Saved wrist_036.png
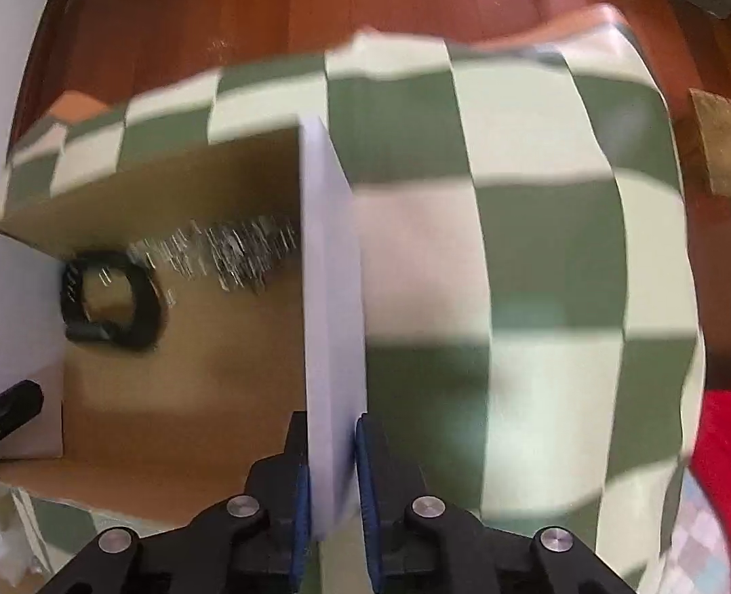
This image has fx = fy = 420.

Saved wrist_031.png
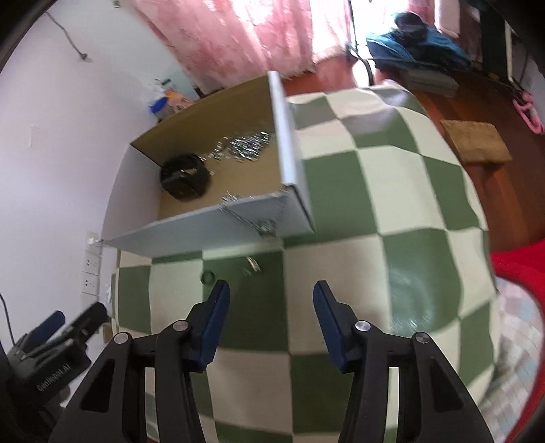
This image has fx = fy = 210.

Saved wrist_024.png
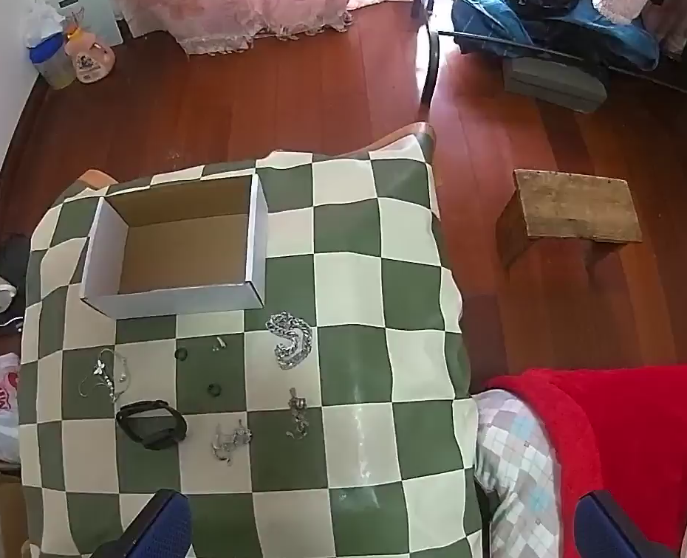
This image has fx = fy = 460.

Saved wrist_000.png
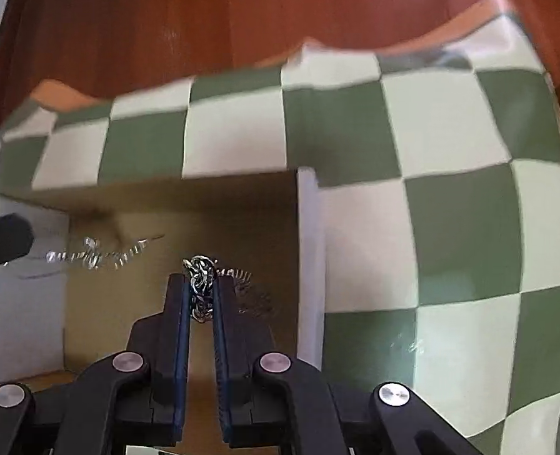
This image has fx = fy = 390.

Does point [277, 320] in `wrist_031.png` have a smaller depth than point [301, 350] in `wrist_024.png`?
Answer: Yes.
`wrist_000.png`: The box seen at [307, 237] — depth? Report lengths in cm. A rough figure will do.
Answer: Roughly 14 centimeters.
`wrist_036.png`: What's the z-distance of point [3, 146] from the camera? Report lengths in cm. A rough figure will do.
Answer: Roughly 69 centimeters.
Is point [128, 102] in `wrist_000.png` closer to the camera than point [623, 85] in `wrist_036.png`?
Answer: No.
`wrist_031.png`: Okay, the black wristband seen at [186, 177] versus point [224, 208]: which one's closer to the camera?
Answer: Point [224, 208].
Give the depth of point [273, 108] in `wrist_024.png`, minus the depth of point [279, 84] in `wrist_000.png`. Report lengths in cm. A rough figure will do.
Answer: 91 centimeters.
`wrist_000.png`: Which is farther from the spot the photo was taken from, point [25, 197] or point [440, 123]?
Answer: Point [440, 123].
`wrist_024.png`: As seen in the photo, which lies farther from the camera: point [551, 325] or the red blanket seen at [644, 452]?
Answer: Point [551, 325].
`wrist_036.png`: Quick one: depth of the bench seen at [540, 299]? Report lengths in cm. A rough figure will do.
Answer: Roughly 17 centimeters.
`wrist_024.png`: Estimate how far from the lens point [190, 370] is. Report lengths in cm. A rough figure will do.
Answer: Roughly 44 centimeters.
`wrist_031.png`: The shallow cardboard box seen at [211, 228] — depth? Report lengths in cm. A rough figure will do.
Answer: Roughly 13 centimeters.
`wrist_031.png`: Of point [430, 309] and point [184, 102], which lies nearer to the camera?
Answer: Point [430, 309].
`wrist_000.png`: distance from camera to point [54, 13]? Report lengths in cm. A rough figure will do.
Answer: Roughly 88 centimeters.
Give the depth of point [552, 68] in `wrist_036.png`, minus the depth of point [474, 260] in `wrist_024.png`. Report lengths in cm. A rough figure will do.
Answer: -80 centimeters.
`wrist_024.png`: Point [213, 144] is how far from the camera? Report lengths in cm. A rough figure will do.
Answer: Roughly 114 centimeters.
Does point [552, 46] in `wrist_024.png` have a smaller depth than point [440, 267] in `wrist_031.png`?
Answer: No.
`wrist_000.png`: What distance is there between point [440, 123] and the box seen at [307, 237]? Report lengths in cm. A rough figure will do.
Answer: Roughly 15 centimeters.
